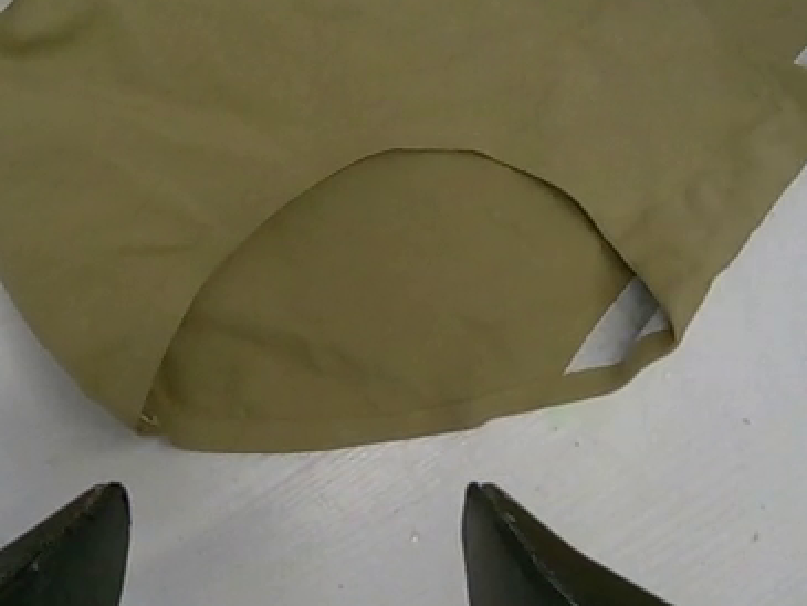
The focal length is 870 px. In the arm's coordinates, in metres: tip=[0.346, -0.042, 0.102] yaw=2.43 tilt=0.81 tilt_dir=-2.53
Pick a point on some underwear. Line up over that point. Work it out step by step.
Underwear: pixel (379, 127)
Going straight down, the gripper lands at: (227, 424)
Offset right in the picture ≈ 0.042 m
Offset up in the picture ≈ 0.081 m
Picture right, in the arm's axes = (cos(yaw), sin(yaw)) = (cos(2.43), sin(2.43)) = (-0.757, 0.653)
Picture up, in the arm's axes = (-sin(yaw), cos(yaw)) = (-0.653, -0.757)
Move = offset right × picture right + offset up × picture up = 0.042 × (-0.757, 0.653) + 0.081 × (-0.653, -0.757) = (-0.085, -0.034) m
New position = tip + move = (0.346, -0.042) + (-0.085, -0.034) = (0.261, -0.076) m
Length of the move = √((-0.085)² + (-0.034)²) = 0.092 m
Lined up already (within 0.02 m)? 0.092 ≥ 0.02, so no
